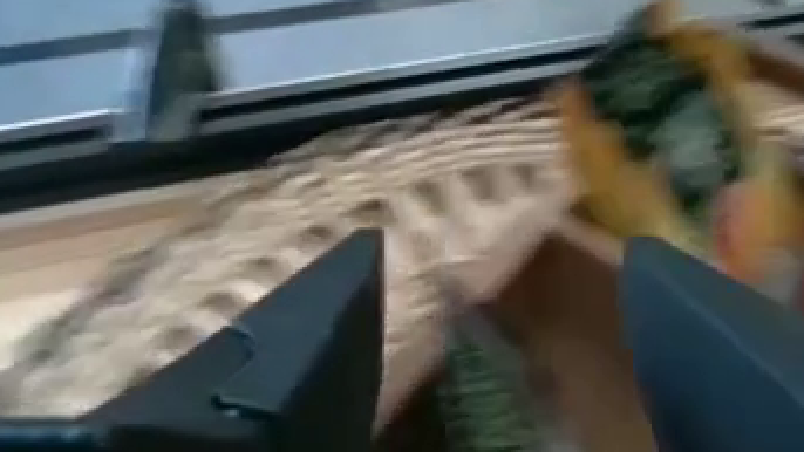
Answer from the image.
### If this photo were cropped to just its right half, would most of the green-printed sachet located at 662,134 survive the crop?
yes

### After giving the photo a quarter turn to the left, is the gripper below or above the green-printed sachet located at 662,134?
below

